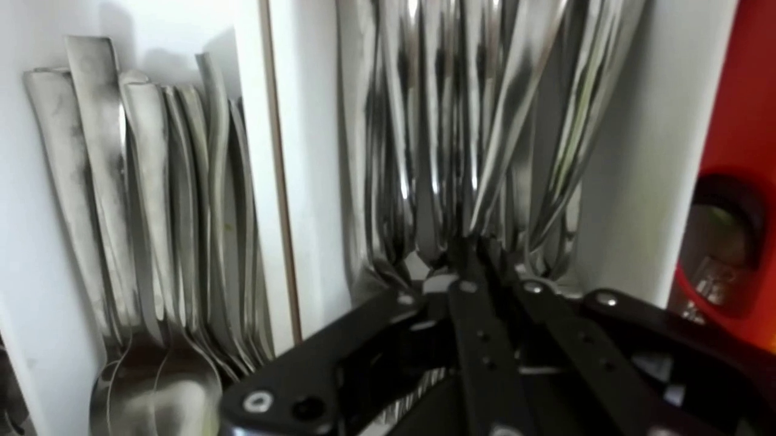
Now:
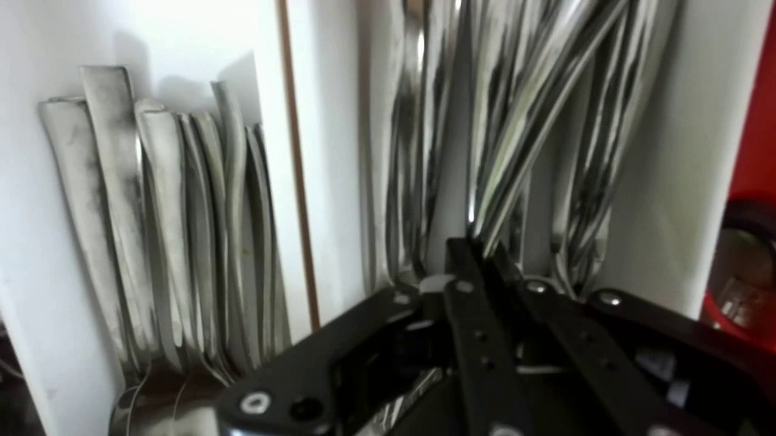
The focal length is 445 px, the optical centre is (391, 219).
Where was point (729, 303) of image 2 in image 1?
[703, 281]
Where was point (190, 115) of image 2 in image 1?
[174, 87]
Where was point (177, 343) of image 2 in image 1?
[158, 316]
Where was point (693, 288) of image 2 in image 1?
[664, 266]
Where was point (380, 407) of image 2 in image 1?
on the gripper
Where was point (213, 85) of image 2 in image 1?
[197, 57]
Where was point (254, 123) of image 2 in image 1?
[237, 97]
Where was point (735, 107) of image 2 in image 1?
[705, 80]
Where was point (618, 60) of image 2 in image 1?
[595, 35]
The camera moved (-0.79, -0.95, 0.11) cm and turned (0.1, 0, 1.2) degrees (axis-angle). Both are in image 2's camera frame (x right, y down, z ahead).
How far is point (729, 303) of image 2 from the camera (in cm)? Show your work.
Match in image 1: (703, 281)
Lens distortion: small
Corrected for the turn = (703, 281) rotated by (-0.1, 0, -1.2) degrees = (704, 275)
Parallax in y = 275 - 303 = -28 px
Pixels from centre = 275 - 219 = 56 px
Depth = (focal length * move down - pixels from centre * move ahead) / parallax = (445 * (-0.95) - 56 * 0.11) / (-28) = (-422.75 - 6.16) / (-28) = -428.91 / (-28) = 15.3 cm
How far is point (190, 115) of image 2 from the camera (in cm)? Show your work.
Match in image 1: (174, 87)
Lens distortion: small
Corrected for the turn = (174, 87) rotated by (-0.1, 0, -1.2) degrees = (171, 92)
Parallax in y = 92 - 115 = -23 px
Pixels from centre = 92 - 219 = -127 px
Depth = (focal length * move down - pixels from centre * move ahead) / parallax = (445 * (-0.95) - (-127) * 0.11) / (-23) = (-422.75 - (-13.97)) / (-23) = -408.78 / (-23) = 17.8 cm
